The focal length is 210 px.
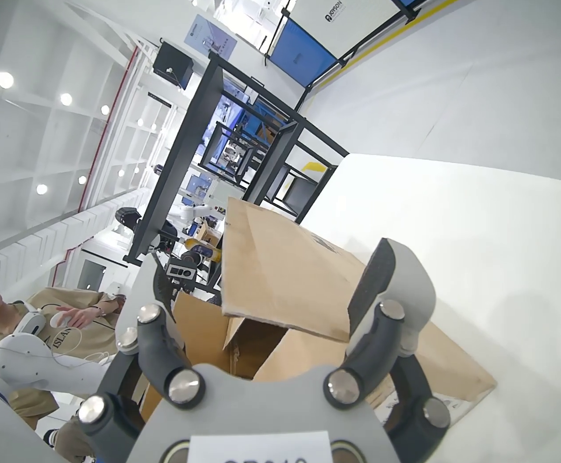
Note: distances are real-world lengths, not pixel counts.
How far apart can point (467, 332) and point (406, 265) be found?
0.231 metres

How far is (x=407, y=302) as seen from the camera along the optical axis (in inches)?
2.93

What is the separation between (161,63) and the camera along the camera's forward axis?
3.142 m

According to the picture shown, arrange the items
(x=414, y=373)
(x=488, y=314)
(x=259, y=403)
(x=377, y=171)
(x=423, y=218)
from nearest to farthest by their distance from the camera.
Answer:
(x=259, y=403)
(x=414, y=373)
(x=488, y=314)
(x=423, y=218)
(x=377, y=171)

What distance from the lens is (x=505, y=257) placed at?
0.218 m

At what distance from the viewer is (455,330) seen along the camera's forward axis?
0.757 feet

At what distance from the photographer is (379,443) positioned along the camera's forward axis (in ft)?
0.146

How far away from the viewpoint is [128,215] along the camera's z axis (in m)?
1.601

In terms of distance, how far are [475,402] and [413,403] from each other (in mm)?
191

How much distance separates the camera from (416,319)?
2.93 inches

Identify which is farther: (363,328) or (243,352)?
(243,352)

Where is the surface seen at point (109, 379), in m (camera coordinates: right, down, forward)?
(-0.056, 0.049, 0.064)

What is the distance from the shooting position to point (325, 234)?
0.558 m

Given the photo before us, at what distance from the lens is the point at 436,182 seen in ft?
1.107

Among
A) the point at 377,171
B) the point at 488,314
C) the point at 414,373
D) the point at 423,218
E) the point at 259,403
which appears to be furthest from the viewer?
the point at 377,171

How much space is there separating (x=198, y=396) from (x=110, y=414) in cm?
2.8

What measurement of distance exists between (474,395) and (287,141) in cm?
76.1

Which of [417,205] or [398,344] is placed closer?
[398,344]

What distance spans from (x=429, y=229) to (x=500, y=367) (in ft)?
0.599

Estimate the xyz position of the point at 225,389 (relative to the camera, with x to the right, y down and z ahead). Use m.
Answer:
(-0.014, 0.042, 0.054)

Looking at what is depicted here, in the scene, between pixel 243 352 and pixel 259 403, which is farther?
pixel 243 352

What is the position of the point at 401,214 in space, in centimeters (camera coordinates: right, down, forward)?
(21.0, -2.5, 37.1)

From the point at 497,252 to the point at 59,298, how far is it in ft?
4.437
